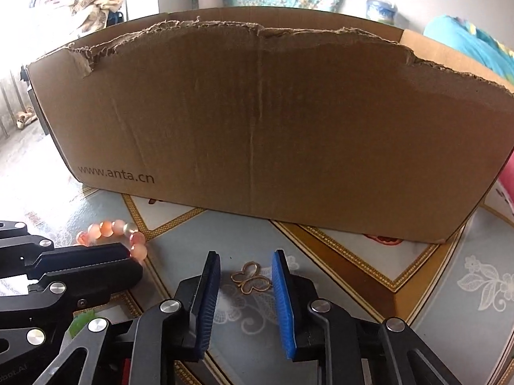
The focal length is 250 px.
### What width must the gripper clear to close on the small gold butterfly ornament (inches)?
0.5 inches

### Which has the larger depth value, the small gold butterfly ornament or the tall cardboard box?
The small gold butterfly ornament

